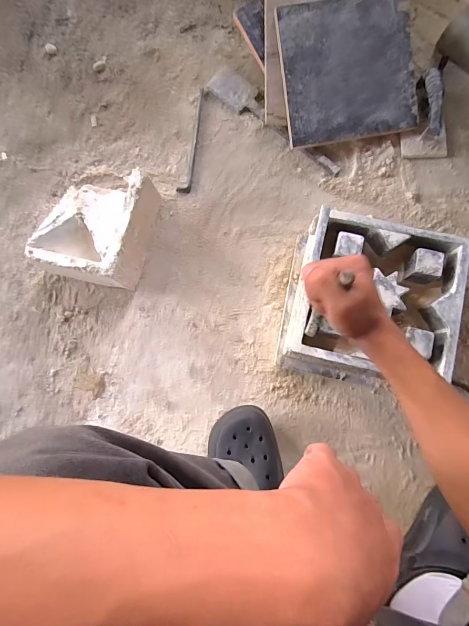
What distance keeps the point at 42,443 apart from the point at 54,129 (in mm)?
748

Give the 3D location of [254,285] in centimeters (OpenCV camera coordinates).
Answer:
(3.8, -5.2, 64.8)

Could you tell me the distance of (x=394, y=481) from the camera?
1.889ft

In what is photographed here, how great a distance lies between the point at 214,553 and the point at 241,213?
1.999 feet

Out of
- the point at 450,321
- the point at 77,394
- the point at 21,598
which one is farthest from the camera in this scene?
the point at 77,394

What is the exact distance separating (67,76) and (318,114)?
1.820ft

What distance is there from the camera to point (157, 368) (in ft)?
2.031

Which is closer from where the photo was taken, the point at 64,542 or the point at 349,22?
the point at 64,542

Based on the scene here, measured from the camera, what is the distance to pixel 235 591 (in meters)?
0.132

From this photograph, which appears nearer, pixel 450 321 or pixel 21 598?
pixel 21 598

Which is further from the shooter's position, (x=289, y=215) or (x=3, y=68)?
(x=3, y=68)

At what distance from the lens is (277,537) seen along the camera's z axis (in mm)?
145

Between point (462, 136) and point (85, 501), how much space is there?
2.819 ft

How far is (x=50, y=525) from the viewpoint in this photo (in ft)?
0.440

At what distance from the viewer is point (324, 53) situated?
2.086 feet

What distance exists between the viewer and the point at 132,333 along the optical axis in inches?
25.16

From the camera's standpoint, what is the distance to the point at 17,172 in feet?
2.346

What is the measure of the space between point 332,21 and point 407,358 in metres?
0.663

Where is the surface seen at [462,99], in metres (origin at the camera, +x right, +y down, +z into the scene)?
(0.460, -0.429, 0.687)

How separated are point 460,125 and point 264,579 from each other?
849 mm

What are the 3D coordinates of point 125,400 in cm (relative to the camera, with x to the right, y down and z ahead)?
(-19.7, 15.7, 61.6)

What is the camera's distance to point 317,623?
133mm

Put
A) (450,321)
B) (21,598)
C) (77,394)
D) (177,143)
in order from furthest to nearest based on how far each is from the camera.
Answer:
(177,143), (77,394), (450,321), (21,598)
